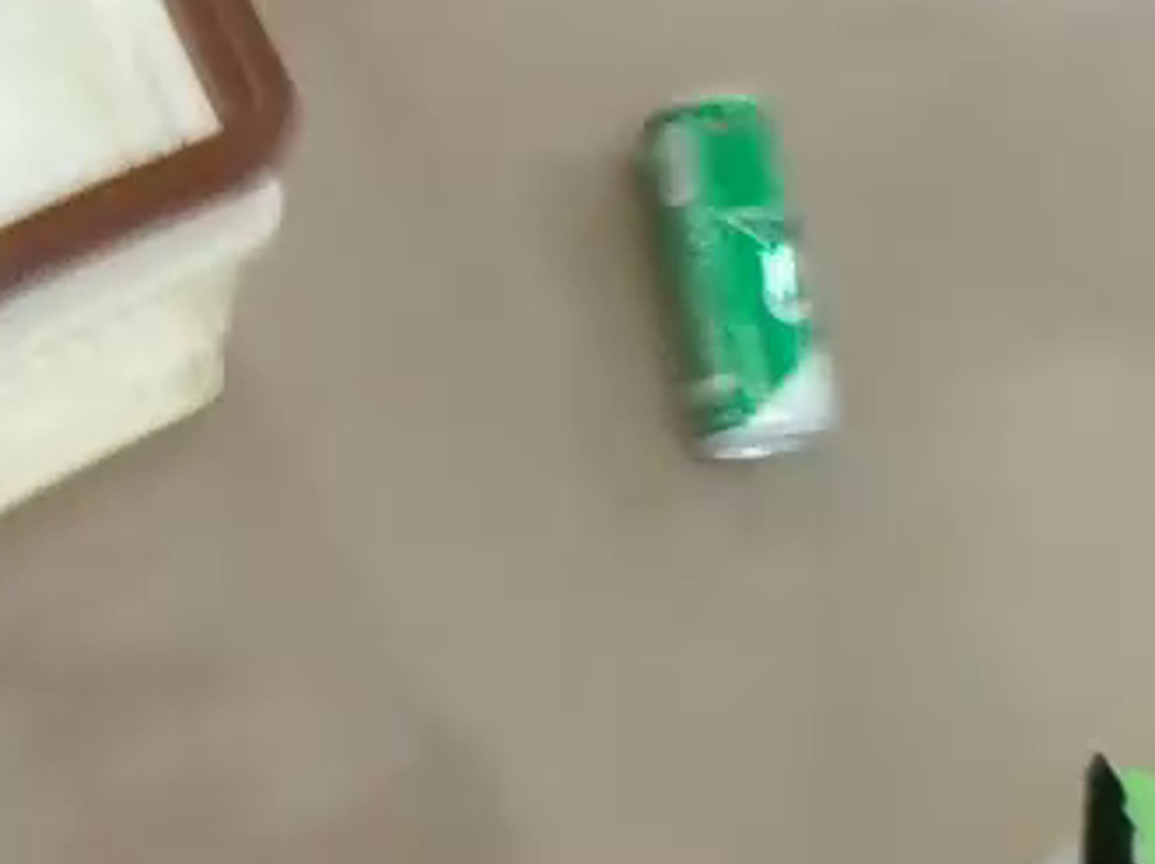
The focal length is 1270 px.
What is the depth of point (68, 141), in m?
0.399
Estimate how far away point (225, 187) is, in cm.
23.5
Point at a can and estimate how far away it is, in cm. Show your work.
Pixel: (761, 383)
Edges: (700, 95), (772, 452)
Span in pixels = √((772 - 700)² + (452 - 95)²) = 364 px
True span ≈ 14.0 cm
Distance from the camera = focal length × true span / span in pixels = 1270 × 14.0 / 364 = 48.8 cm
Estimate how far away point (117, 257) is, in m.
0.234
